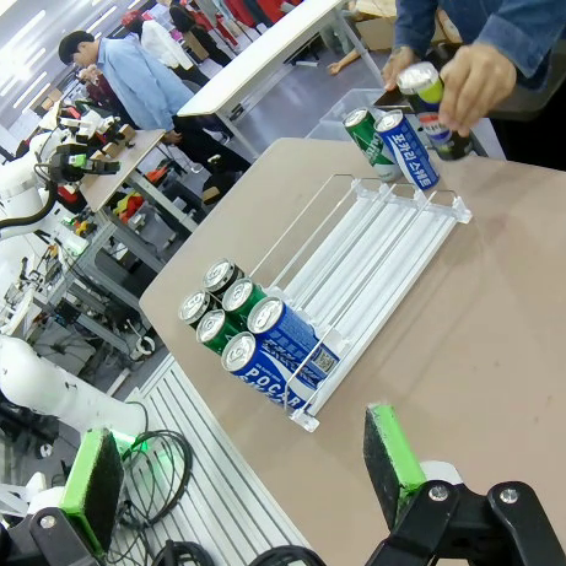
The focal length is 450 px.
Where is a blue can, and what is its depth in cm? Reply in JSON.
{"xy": [287, 337], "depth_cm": 51.9}
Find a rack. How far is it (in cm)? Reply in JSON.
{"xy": [359, 263], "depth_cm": 68.0}
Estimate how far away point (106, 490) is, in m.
0.109
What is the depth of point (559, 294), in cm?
44.3
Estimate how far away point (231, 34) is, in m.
4.670
